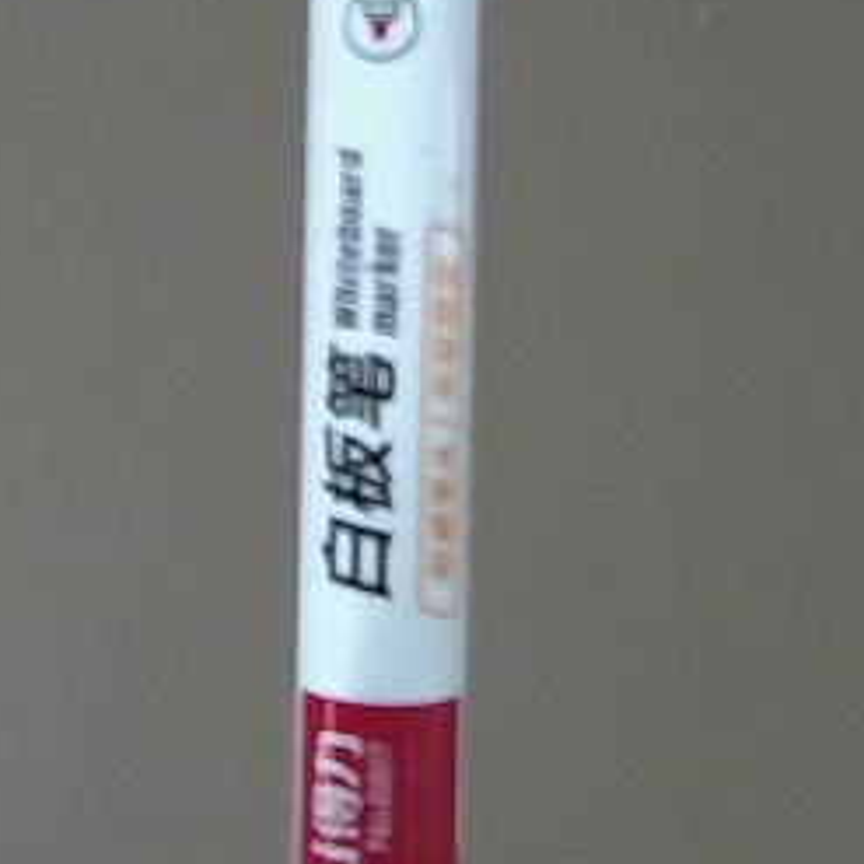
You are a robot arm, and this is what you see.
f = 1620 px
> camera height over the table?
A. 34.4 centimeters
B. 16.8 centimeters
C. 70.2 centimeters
A. 34.4 centimeters
